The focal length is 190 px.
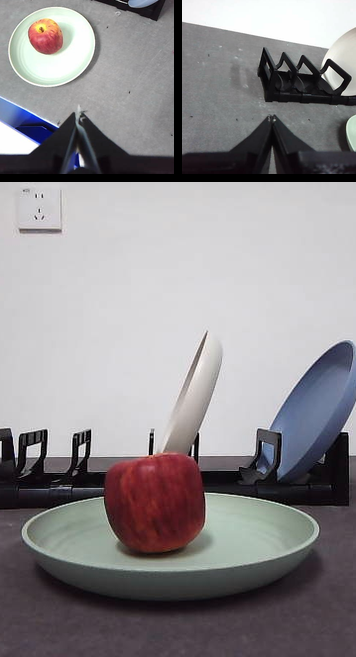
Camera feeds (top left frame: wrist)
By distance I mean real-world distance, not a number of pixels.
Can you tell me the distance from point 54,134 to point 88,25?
0.383 meters

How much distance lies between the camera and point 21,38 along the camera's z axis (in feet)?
1.490

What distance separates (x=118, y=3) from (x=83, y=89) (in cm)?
22.3

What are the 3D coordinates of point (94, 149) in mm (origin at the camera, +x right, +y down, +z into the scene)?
(3, 27, 85)

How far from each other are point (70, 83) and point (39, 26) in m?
0.137

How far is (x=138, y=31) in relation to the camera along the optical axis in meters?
0.452

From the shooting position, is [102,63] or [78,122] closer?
[78,122]

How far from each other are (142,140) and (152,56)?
181 mm

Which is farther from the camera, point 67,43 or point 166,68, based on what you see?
point 67,43

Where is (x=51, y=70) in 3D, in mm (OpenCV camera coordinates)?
(-80, -37, 435)

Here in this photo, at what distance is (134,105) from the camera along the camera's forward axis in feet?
1.337

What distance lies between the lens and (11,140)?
406 millimetres

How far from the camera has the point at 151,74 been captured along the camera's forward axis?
0.422m

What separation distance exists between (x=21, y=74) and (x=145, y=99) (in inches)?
10.68

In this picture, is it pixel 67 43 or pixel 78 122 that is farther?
pixel 67 43

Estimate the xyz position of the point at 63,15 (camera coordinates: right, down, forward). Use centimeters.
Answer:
(-5.7, -17.4, 46.2)

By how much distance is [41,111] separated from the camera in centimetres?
41.8

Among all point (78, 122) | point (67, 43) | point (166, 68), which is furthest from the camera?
point (67, 43)

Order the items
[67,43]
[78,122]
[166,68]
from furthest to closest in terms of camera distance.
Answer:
[67,43] > [166,68] > [78,122]

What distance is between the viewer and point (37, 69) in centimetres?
43.8

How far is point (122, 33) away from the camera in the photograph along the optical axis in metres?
0.454

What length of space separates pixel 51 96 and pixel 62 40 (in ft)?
0.419

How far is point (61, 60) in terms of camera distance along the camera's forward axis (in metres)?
0.441
